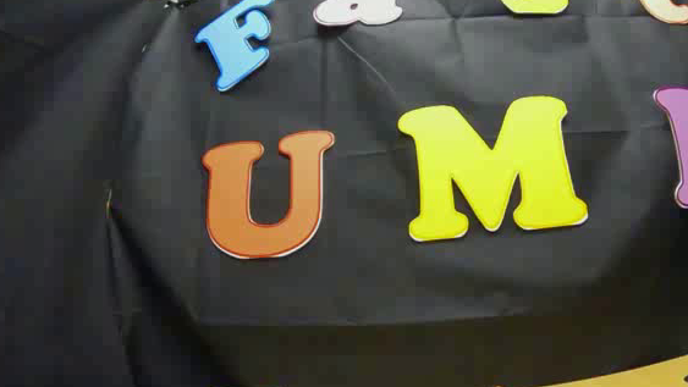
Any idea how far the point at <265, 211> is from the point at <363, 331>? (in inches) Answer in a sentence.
The point at <363, 331> lies at a distance from the point at <265, 211> of about 12.4 inches.
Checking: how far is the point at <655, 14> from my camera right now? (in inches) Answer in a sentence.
Along the camera's viewing axis, the point at <655, 14> is 25.8 inches out.
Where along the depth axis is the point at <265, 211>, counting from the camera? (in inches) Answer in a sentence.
The camera sees the point at <265, 211> at a depth of 29.3 inches.
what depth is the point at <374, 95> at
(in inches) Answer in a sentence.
The photo places the point at <374, 95> at a depth of 30.0 inches.
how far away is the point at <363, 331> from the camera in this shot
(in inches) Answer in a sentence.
From the lens, the point at <363, 331> is about 25.5 inches away.
